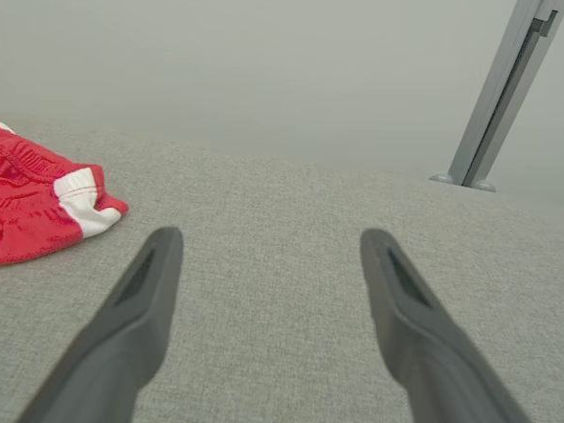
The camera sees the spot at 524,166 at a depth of 729 millimeters.
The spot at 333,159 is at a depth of 749 millimeters.
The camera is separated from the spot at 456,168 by 739 millimeters.
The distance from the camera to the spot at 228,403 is 208 millimeters.
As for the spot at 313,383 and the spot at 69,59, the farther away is the spot at 69,59.
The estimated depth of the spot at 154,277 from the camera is 85 millimeters.
